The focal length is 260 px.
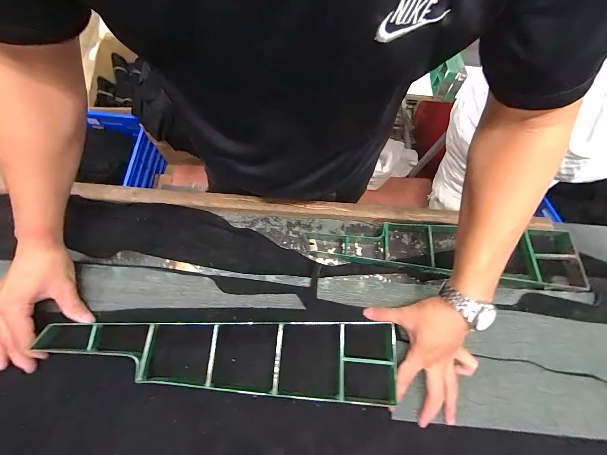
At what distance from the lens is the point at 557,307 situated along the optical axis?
0.441 meters

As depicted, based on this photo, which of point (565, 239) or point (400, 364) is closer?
point (400, 364)

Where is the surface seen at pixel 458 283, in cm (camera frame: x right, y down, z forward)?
(19.8, 7.2, 33.6)

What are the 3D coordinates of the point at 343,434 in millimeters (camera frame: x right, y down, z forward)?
(55, 285, 361)

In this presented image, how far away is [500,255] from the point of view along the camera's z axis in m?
0.324

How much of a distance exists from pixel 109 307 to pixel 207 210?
0.205 meters

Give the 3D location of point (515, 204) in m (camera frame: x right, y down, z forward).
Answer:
(0.249, -0.027, 0.309)

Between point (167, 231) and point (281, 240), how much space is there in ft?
0.665

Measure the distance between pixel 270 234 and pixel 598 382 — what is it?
564 mm

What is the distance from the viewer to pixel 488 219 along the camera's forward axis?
0.322m

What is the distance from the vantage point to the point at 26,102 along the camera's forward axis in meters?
0.301

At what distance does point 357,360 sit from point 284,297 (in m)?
0.140

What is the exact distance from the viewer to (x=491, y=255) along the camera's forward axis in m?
0.322

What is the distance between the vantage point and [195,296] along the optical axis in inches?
16.06

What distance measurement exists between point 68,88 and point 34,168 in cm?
11.0

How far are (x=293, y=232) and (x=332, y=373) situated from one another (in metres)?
0.233

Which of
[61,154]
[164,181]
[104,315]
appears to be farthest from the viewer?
[164,181]

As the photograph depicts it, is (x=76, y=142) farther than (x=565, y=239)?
No

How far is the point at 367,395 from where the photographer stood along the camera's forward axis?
1.238ft

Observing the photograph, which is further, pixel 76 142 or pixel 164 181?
pixel 164 181

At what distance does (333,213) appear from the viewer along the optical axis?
0.471 meters

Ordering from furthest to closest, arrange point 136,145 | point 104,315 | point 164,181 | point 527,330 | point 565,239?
point 164,181 > point 136,145 > point 565,239 > point 527,330 > point 104,315

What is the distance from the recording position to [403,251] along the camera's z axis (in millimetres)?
489
